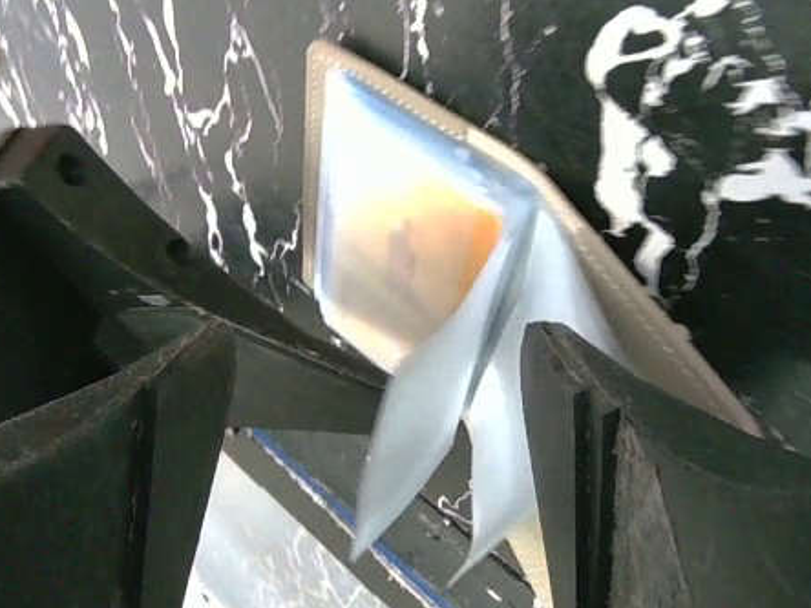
With respect to the fingers, the orange card at column 433, row 245 is located on the right.
I need to move sideways to line up with the loose grey-blue sleeves at column 442, row 437, and the move is 15 millimetres to the right.
The remaining forward travel before the fingers are even with the orange card at column 433, row 245 is 44 millimetres.
